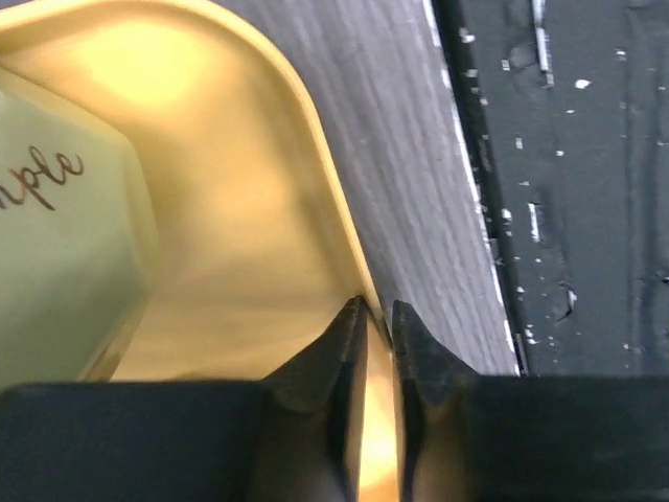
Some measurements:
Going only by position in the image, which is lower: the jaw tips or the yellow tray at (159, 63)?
The jaw tips.

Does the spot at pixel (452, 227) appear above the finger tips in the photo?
Yes.

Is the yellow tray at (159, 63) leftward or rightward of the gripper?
Left.

